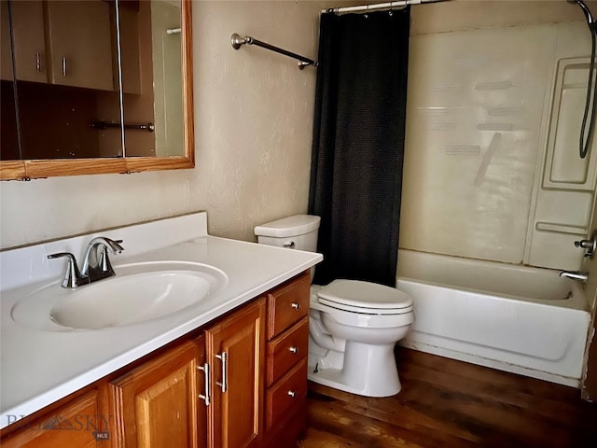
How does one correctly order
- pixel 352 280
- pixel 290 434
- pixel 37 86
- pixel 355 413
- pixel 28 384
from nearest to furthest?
1. pixel 28 384
2. pixel 37 86
3. pixel 290 434
4. pixel 355 413
5. pixel 352 280

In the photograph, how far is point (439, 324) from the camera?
2506mm

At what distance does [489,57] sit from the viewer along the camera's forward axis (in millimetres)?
2715

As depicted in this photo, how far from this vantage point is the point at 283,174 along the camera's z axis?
95.4 inches

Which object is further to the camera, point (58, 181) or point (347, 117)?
point (347, 117)

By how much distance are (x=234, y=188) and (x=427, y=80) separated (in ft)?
5.28

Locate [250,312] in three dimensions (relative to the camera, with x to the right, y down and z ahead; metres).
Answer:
(-0.14, 0.25, 1.29)

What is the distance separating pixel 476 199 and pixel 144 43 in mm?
2216

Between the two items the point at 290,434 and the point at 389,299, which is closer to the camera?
the point at 290,434

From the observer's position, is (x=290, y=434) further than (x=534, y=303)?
No

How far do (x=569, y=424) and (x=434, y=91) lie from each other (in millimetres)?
1992

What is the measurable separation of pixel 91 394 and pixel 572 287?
8.24ft

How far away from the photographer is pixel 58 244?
1.30 metres

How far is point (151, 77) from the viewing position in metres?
1.52

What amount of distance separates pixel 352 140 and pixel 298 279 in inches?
49.1

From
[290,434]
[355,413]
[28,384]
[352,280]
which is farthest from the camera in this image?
[352,280]

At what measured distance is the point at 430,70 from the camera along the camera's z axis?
9.48ft

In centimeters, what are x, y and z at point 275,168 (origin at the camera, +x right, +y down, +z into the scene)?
(-12, -29, 235)

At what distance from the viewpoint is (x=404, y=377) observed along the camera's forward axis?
2318 mm

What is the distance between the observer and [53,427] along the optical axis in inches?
30.6

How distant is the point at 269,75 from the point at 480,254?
1769 mm

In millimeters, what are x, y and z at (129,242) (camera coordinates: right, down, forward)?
(-576, 62, 1521)

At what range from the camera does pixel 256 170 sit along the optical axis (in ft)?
7.19
